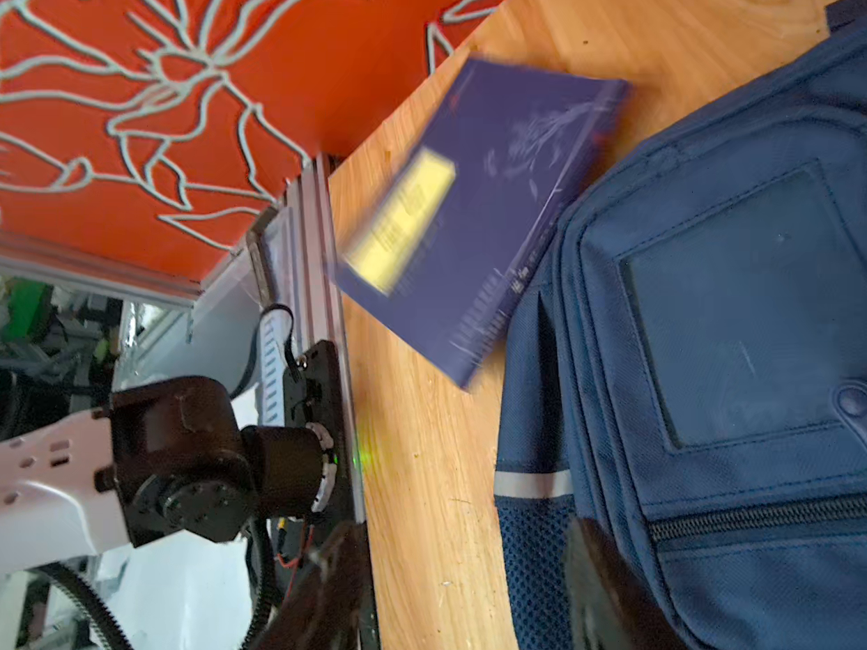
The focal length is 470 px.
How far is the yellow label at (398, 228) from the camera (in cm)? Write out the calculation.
Actual size ≈ 9.9 cm
Endpoints: (365, 280), (445, 158)
Size in pixels = √((445 − 365)² + (280 − 158)²) = 146 px
Depth = focal length × actual size / size in pixels = 470 × 9.9 / 146 = 31.9 cm
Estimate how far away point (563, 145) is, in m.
0.277
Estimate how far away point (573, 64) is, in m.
0.331
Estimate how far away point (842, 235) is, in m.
0.163
